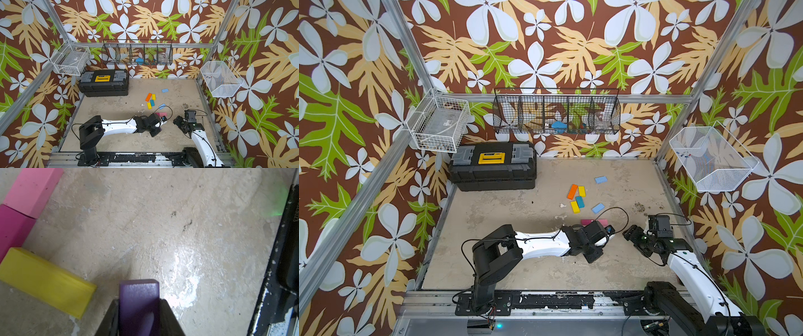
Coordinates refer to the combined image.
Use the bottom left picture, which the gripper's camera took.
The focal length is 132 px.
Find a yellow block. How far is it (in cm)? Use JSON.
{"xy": [44, 280], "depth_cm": 12.5}
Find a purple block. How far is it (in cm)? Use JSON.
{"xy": [138, 290], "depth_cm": 9.2}
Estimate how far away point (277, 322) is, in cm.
15.3
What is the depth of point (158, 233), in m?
0.155
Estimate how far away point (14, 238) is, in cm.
12.7
